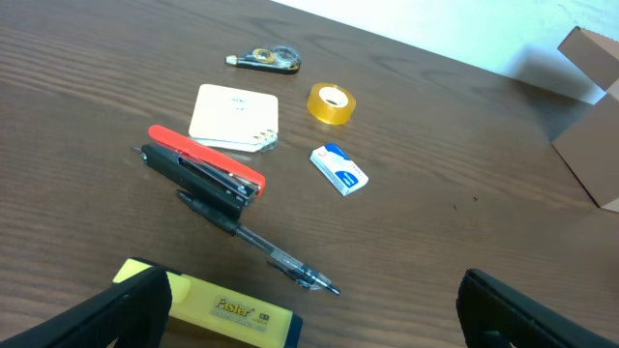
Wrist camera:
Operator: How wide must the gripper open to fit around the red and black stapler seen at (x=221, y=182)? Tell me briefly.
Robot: Around 3.9 centimeters, I'd say.
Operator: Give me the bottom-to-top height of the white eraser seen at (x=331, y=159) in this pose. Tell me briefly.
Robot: It stands 1.6 centimeters high.
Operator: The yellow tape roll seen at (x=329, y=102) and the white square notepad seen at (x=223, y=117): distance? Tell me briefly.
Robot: I'd say 12.0 centimeters.
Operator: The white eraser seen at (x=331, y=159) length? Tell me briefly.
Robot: Maybe 5.5 centimeters.
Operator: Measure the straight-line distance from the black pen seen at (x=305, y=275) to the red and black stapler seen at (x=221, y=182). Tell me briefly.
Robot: The distance is about 9.5 centimeters.
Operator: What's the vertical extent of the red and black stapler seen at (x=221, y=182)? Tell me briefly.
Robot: I'd say 2.1 centimeters.
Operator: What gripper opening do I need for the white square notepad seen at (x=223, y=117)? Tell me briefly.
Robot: That'd be about 7.9 centimeters.
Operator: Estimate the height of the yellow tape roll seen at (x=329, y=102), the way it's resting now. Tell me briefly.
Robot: It's 2.0 centimeters tall.
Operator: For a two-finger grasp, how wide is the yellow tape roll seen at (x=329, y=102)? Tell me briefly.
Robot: 5.1 centimeters or so.
